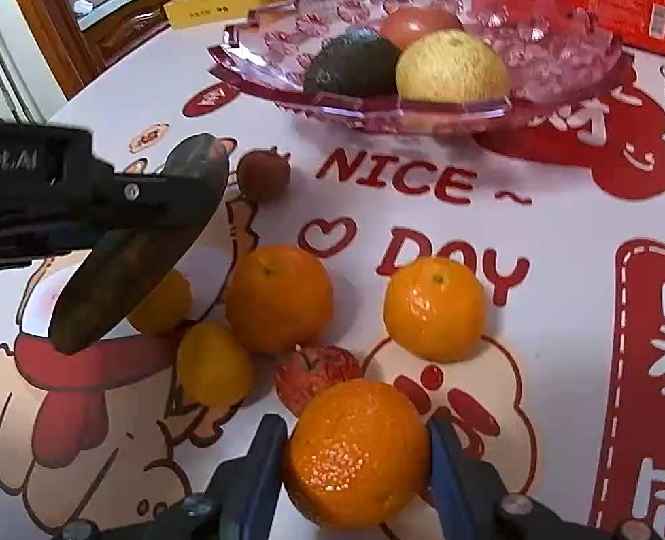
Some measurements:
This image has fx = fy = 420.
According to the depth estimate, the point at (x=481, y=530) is 6.6 cm from the camera.
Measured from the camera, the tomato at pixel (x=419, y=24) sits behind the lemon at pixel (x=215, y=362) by 10.7 cm.
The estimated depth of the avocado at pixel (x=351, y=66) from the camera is 23.2 cm.
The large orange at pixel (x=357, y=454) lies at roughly 9.6 cm from the camera.
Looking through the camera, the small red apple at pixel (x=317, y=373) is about 14.1 cm away.
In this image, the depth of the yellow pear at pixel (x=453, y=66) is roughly 19.5 cm.
